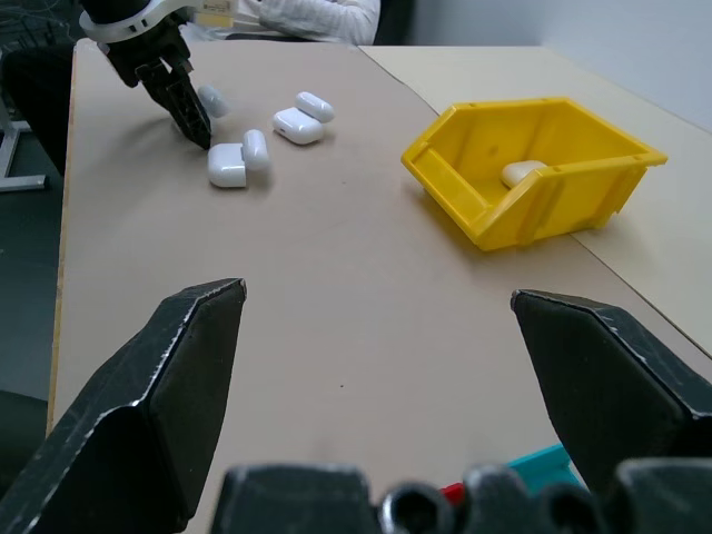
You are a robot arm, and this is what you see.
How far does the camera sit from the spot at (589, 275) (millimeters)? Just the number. 335
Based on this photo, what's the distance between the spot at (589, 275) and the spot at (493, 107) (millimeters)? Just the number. 162
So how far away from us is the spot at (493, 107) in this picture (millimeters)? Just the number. 379
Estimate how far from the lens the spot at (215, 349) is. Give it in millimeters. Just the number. 79
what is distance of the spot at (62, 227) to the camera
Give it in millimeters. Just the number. 304
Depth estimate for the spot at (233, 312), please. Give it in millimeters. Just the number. 93
